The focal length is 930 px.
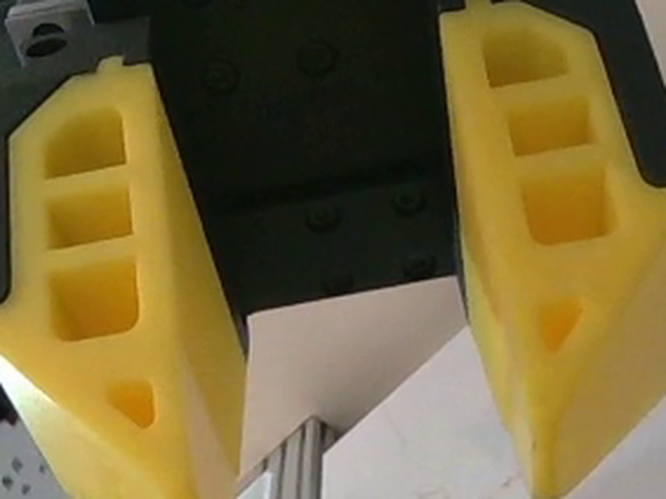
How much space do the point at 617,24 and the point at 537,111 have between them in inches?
0.73

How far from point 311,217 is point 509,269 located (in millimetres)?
66

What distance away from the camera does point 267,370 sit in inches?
34.68

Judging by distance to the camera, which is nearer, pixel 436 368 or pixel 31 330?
pixel 31 330

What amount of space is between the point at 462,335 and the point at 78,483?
0.672m

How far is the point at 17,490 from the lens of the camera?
0.480m

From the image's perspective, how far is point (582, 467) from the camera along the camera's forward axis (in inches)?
3.97

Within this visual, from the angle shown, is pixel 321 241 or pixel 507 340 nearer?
pixel 507 340

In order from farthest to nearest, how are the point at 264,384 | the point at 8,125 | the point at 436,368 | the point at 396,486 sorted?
the point at 264,384 → the point at 436,368 → the point at 396,486 → the point at 8,125

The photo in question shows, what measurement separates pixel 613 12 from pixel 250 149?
64 millimetres

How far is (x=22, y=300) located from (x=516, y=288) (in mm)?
59

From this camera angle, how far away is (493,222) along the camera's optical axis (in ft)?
0.355

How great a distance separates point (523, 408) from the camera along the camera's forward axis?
0.098 metres

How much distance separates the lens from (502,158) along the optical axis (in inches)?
4.44

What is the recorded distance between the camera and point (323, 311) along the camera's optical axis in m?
0.847

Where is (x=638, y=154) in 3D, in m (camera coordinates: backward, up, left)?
(-0.112, 0.011, -0.037)

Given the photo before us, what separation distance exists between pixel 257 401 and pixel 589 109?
0.806 metres

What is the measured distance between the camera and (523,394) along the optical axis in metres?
0.098

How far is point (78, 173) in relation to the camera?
13.1 centimetres

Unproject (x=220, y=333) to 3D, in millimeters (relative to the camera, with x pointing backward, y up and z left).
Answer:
(-134, -12, 16)

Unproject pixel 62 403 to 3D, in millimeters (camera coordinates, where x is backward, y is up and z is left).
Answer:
(-104, -17, 30)

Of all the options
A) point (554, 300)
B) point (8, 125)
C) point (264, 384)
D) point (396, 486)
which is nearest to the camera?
point (554, 300)
